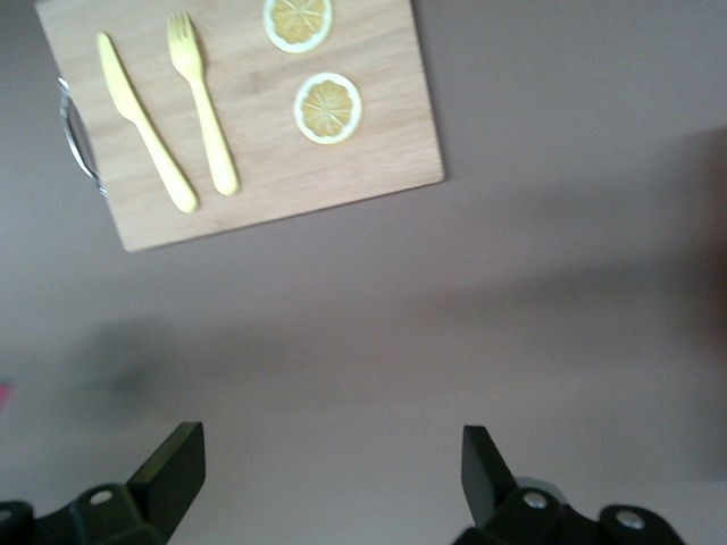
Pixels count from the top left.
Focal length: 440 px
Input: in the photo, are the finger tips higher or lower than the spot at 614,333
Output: Lower.
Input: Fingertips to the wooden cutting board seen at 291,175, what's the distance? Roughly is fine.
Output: 29 centimetres.
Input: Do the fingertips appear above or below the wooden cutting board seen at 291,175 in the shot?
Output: Below.
